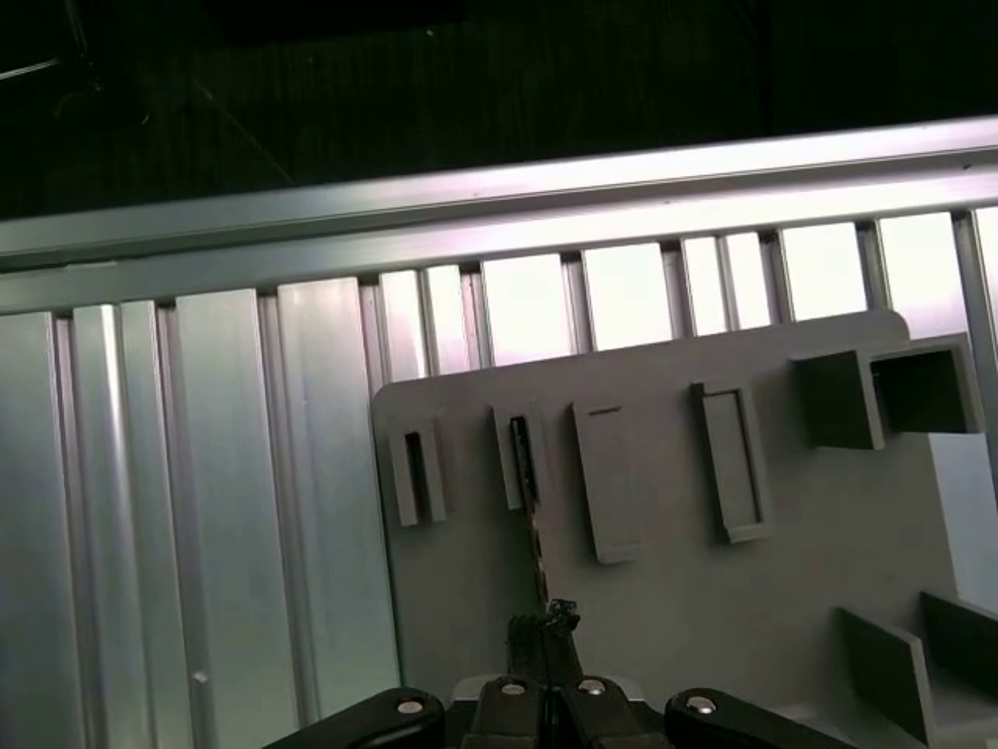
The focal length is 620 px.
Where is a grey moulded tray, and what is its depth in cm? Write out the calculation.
Location: (733, 492)
Endpoints: (391, 566), (943, 527)
Span in the image = √((943 - 391)² + (566 - 527)²) = 553 px
Real span ≈ 21.0 cm
Distance = focal length · real span / span in the image = 620 · 21.0 / 553 = 23.5 cm
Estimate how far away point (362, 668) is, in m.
0.23
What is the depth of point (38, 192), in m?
1.06
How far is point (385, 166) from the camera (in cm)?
106.6
